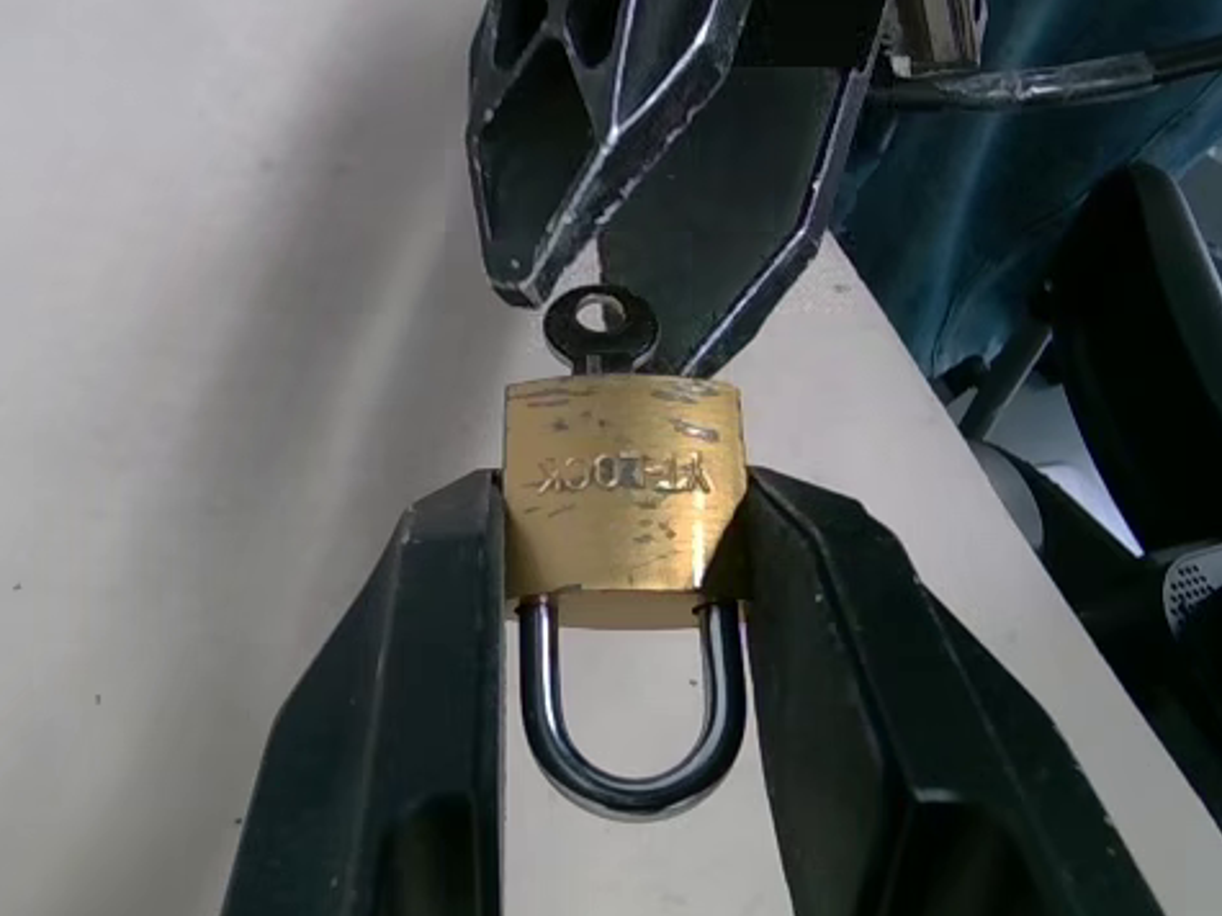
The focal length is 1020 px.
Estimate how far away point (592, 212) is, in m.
0.095
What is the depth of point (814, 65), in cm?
12.6
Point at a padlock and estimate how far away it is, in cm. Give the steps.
Location: (621, 477)
Edges: (623, 292), (623, 816)
Size in the image = 816 - 292 = 524 px
True size ≈ 4.9 cm
Depth = focal length · true size / size in the image = 1020 · 4.9 / 524 = 9.5 cm
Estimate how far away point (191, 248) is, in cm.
21.1
